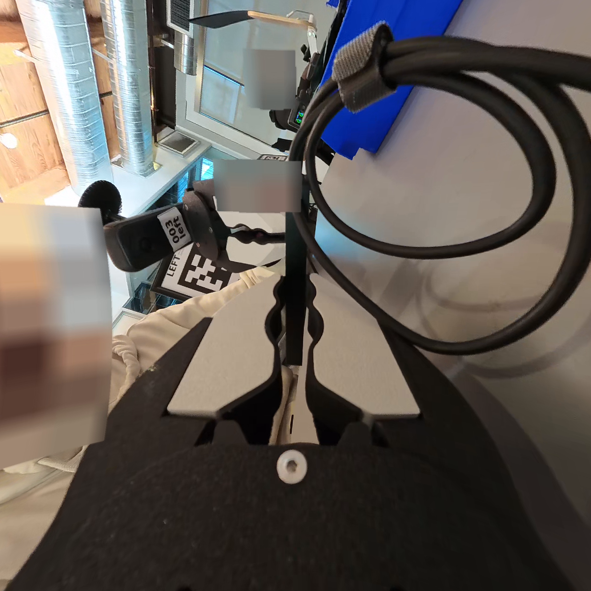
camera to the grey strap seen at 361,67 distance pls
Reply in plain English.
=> The depth is 6.5 centimeters.
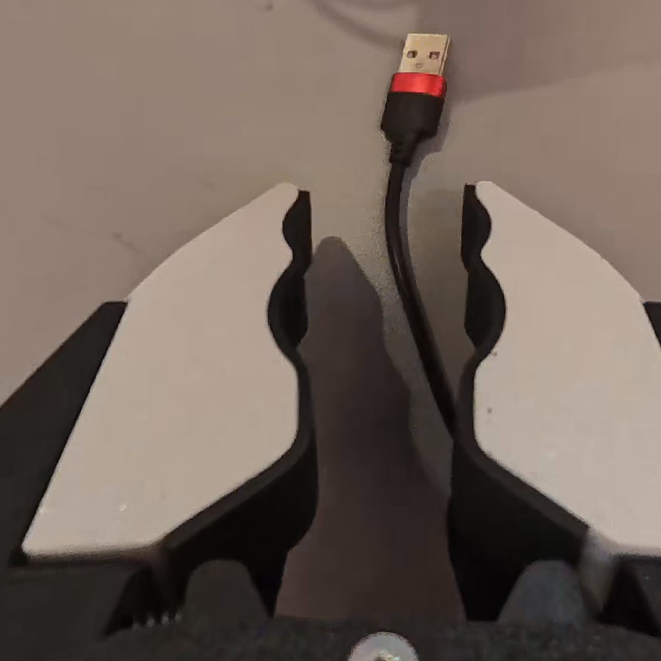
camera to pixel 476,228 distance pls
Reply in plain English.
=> The depth is 11.1 centimeters.
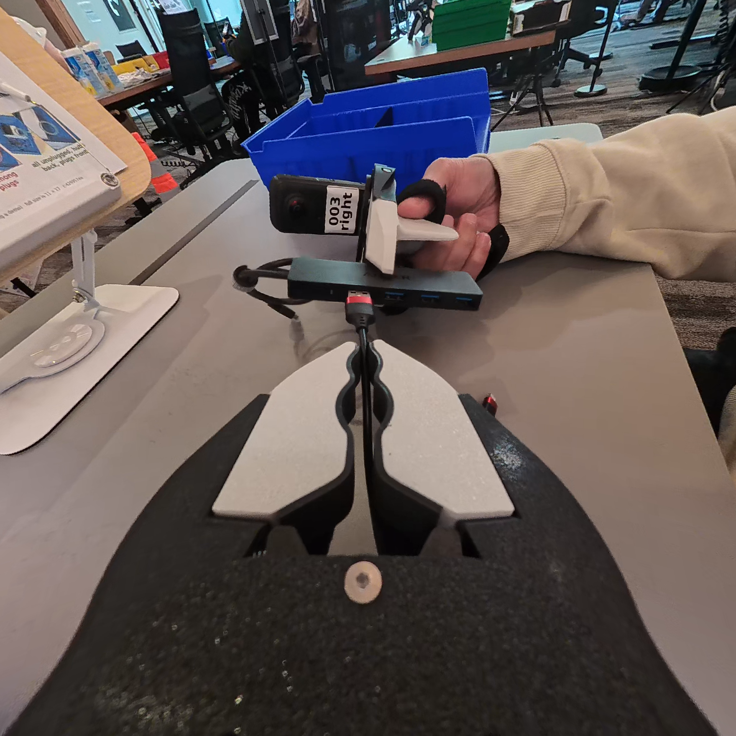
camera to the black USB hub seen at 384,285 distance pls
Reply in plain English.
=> The depth is 16.5 centimeters.
